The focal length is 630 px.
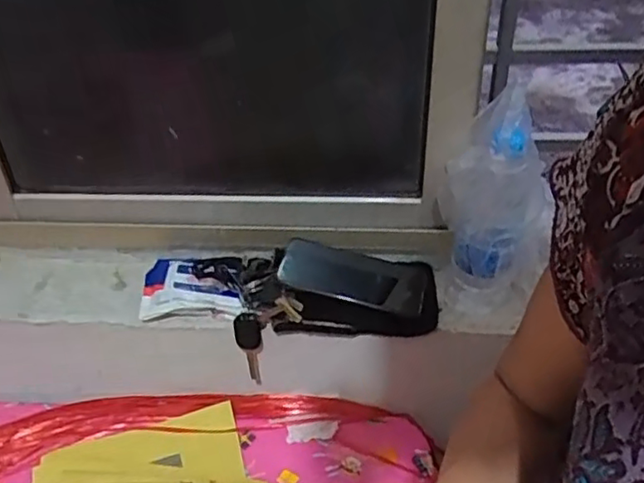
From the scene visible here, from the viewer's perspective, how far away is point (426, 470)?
709 mm

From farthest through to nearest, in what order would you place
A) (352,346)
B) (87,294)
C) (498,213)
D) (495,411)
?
(87,294)
(352,346)
(498,213)
(495,411)

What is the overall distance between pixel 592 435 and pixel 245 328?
1.621ft

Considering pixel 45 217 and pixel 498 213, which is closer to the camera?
pixel 498 213

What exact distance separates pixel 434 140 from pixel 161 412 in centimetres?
46.4

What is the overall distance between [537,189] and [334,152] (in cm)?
35.4

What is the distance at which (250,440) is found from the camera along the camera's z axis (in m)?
0.741

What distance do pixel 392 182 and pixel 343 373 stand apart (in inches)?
9.11

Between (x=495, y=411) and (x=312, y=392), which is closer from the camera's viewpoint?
(x=495, y=411)

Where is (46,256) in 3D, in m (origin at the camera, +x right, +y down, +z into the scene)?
(-0.369, 0.021, 0.838)

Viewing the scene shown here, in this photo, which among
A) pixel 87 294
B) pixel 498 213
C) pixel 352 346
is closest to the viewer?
pixel 498 213

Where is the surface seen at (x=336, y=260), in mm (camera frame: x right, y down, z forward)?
(18, 23, 768)

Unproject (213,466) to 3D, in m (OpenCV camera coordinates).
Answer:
(-0.125, 0.259, 0.722)

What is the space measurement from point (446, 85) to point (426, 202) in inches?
5.75

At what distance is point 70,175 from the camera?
2.659ft

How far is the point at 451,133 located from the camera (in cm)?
64.3

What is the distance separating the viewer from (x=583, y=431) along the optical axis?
262 mm

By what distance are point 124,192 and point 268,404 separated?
1.037 ft

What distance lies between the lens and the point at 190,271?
74.3 cm

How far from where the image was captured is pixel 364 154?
93.1 centimetres

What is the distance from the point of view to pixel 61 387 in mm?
819

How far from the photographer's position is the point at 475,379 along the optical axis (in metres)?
0.728
